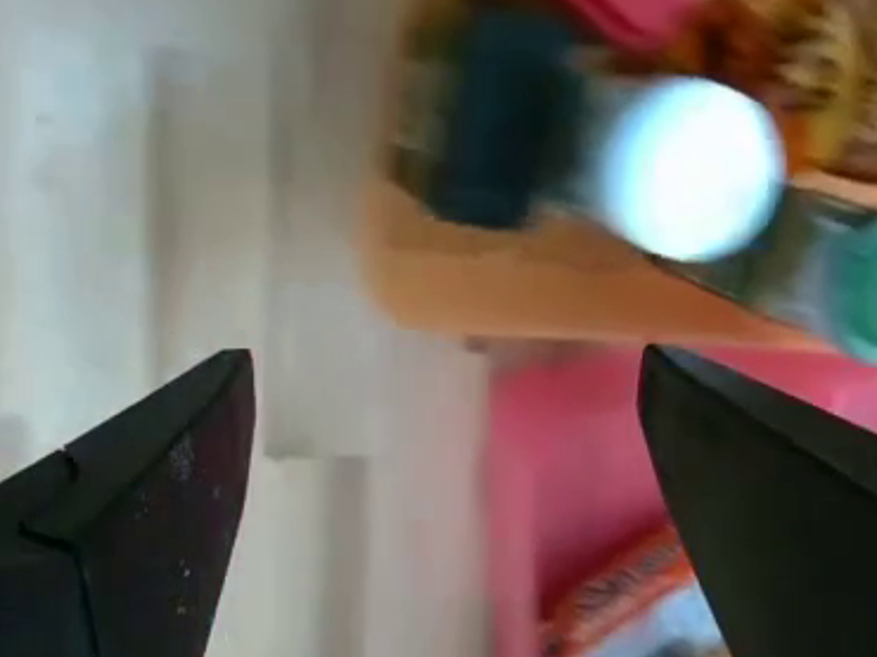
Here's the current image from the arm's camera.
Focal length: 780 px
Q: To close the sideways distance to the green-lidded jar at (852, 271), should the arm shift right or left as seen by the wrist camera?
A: Right
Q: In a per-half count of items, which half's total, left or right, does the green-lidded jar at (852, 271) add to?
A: Right
